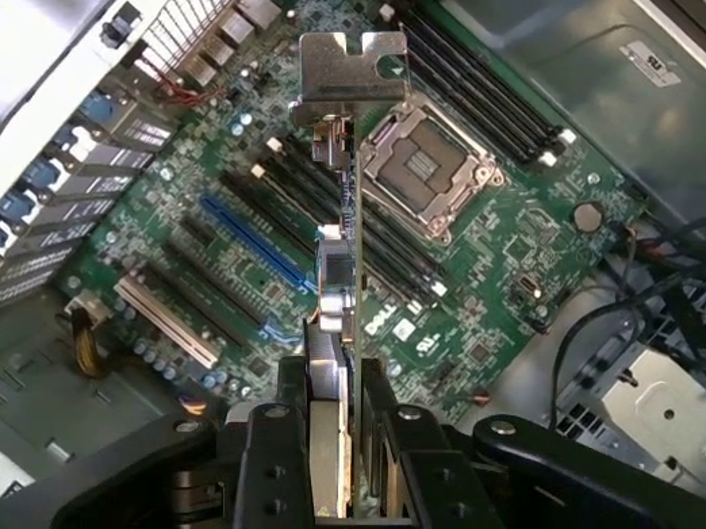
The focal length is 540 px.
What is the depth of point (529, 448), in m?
0.10
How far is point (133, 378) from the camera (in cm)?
35.9
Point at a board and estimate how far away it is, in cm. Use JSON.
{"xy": [444, 352], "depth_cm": 38.0}
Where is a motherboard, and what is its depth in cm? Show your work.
Position in the image: (476, 257)
Endpoints: (197, 103), (507, 366)
Size in pixels = √((507 - 197)² + (366 - 103)²) = 407 px
Real size ≈ 28.6 cm
Distance from the camera = focal length · real size / size in pixels = 540 · 28.6 / 407 = 37.9 cm
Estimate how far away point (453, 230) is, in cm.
37.4
